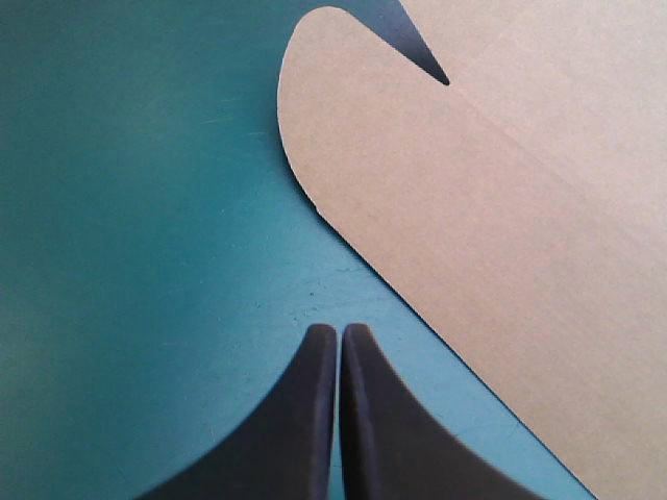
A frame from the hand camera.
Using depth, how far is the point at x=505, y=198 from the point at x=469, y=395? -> approximately 111 mm
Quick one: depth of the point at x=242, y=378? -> approximately 250 mm
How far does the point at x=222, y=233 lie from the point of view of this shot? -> approximately 284 mm
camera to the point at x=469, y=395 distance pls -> approximately 246 mm
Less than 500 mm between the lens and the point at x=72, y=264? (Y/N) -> Y
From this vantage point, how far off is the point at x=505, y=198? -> approximately 291 mm
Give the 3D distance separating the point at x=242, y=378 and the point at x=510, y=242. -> approximately 156 mm
